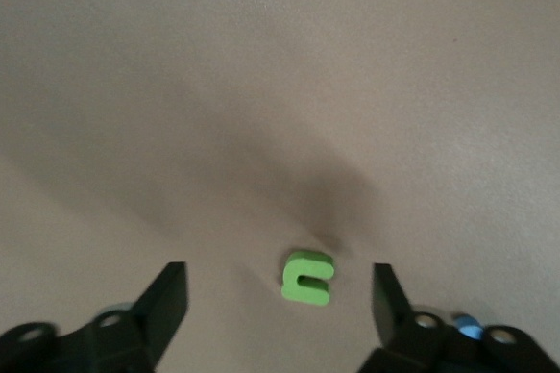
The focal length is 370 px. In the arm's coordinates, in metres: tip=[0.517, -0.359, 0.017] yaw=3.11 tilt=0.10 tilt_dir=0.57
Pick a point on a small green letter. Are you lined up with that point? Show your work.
Small green letter: pixel (308, 277)
Where the gripper would land: (284, 271)
Gap right in the picture ≈ 0.011 m
Gap up in the picture ≈ -0.007 m
Picture right, in the arm's axes = (cos(yaw), sin(yaw)) = (cos(3.11), sin(3.11)) = (-1.000, 0.032)
Picture up, in the arm's axes = (-sin(yaw), cos(yaw)) = (-0.032, -1.000)
Move = gap right × picture right + gap up × picture up = 0.011 × (-1.000, 0.032) + (-0.007) × (-0.032, -1.000) = (-0.011, 0.007) m
Goal = tip + move = (0.517, -0.359) + (-0.011, 0.007) = (0.506, -0.352) m
Distance to move = √((-0.011)² + 0.007²) = 0.013 m
Lined up (within 0.02 m)? 0.013 < 0.02, so yes
